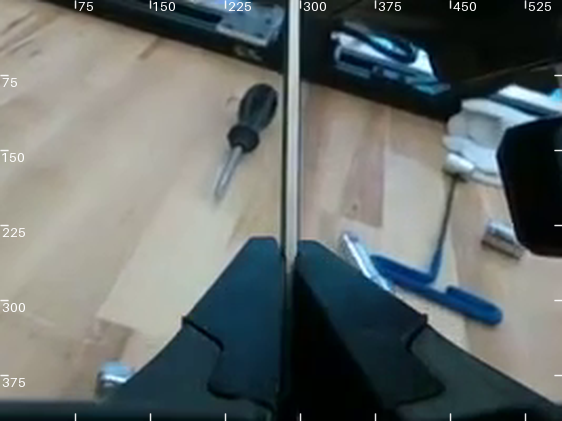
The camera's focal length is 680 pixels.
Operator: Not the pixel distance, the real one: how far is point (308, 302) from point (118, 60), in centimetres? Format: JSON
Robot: {"answer_cm": 51.1}
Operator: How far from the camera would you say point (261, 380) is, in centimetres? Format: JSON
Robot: {"answer_cm": 6.5}
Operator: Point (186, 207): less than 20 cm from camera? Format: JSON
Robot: {"answer": false}
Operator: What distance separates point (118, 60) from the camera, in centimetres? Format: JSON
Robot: {"answer_cm": 55.7}
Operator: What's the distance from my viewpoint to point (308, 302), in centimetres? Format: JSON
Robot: {"answer_cm": 8.4}
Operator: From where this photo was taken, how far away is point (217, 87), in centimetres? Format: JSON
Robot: {"answer_cm": 56.5}
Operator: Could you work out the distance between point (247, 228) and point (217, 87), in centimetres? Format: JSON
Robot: {"answer_cm": 20.2}
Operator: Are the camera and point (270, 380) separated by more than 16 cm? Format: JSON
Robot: {"answer": false}
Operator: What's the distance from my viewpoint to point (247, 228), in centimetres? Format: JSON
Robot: {"answer_cm": 40.1}
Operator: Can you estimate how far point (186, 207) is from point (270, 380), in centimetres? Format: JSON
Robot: {"answer_cm": 34.1}
